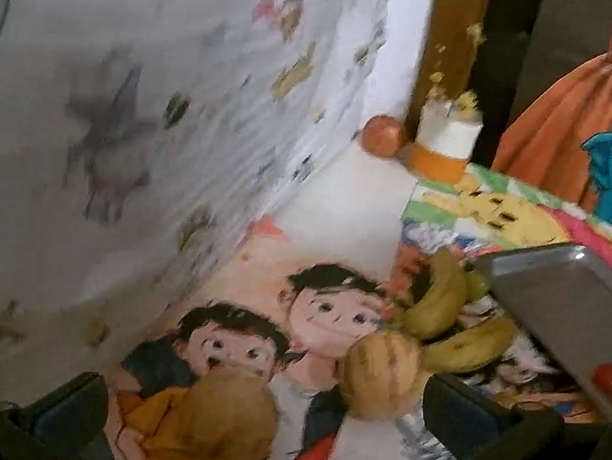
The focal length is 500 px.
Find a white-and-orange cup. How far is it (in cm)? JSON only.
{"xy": [448, 141], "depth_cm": 58.7}
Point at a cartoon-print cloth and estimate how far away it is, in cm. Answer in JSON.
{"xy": [328, 456], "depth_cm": 25.0}
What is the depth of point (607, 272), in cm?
45.8
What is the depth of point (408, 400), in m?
0.256
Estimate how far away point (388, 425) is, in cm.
27.3
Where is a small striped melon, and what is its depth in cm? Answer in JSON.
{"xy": [381, 369], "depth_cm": 25.4}
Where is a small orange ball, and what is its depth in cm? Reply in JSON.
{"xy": [383, 135], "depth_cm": 64.5}
